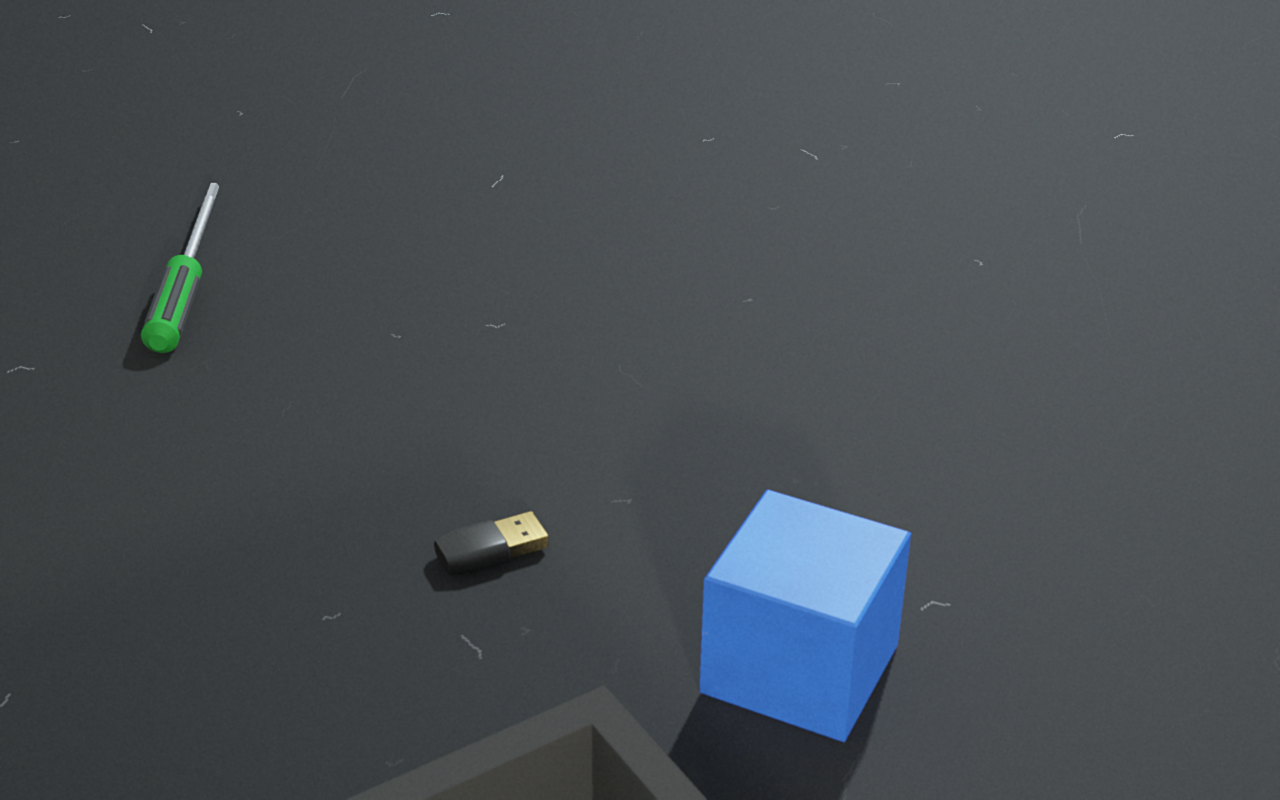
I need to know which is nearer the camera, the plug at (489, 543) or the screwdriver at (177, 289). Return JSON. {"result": "plug"}
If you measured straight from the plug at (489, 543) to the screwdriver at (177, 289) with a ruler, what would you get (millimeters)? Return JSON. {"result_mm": 165}
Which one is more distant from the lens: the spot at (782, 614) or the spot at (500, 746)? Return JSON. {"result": "spot at (782, 614)"}
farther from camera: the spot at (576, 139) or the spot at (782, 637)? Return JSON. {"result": "spot at (576, 139)"}
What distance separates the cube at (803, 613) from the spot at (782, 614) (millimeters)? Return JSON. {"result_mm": 6}
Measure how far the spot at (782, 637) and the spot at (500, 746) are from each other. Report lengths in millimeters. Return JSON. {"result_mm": 113}
